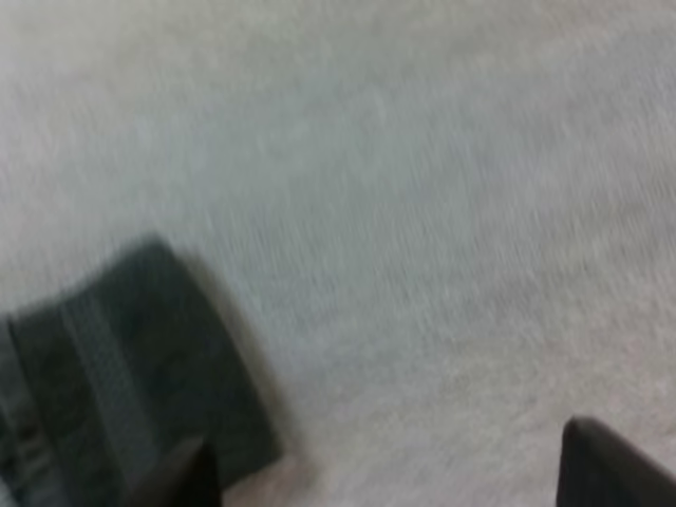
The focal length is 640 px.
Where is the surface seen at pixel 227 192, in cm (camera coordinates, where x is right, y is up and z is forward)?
(-7.1, 4.1, 36.9)

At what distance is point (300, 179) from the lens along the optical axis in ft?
1.212

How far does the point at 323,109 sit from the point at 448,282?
0.123m

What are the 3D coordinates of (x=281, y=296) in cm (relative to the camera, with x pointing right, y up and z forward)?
(-4.0, -1.8, 36.5)

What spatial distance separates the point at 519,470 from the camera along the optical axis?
0.354m

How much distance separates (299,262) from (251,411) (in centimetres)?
8.7

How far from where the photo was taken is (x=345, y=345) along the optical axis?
36.2 centimetres

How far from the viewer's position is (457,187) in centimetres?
36.9

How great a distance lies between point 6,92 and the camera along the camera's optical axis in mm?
374

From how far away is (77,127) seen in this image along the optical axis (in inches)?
14.65

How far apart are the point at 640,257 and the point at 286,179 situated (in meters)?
0.206

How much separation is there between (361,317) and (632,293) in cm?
15.3

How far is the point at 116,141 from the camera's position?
14.63 inches

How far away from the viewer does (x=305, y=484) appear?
353 mm

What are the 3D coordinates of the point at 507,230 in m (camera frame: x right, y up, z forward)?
(0.089, 0.020, 0.369)

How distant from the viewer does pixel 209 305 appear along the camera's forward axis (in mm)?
365

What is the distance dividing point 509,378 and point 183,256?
0.197 metres

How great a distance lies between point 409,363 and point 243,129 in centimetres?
16.4
